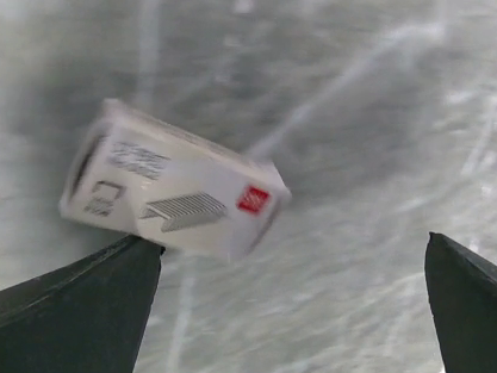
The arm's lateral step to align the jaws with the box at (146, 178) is 1.4 inches to the left.
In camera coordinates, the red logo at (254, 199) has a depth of 5.3 inches.
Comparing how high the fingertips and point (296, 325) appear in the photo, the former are higher.
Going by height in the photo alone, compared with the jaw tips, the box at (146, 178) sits higher.
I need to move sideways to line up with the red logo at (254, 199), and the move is 0.4 inches to the left.
